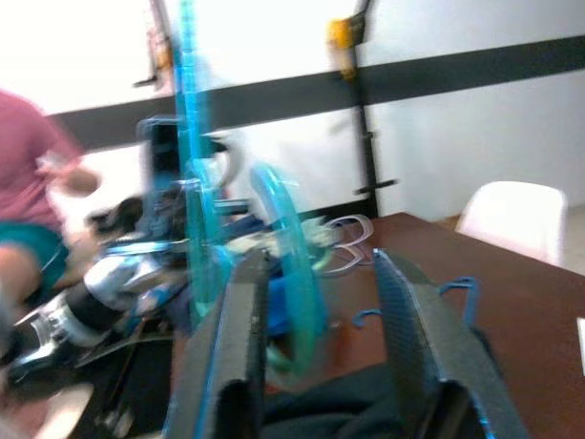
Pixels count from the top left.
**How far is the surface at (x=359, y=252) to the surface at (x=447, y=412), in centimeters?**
around 85.7 centimeters

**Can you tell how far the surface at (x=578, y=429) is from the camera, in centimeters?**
around 39.8 centimeters

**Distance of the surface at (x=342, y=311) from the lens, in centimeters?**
around 68.6 centimeters

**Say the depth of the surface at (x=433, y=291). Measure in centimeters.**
around 8.5 centimeters

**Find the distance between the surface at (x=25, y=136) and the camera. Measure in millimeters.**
around 1060 millimeters

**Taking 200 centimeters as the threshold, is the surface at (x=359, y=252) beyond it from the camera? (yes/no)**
no

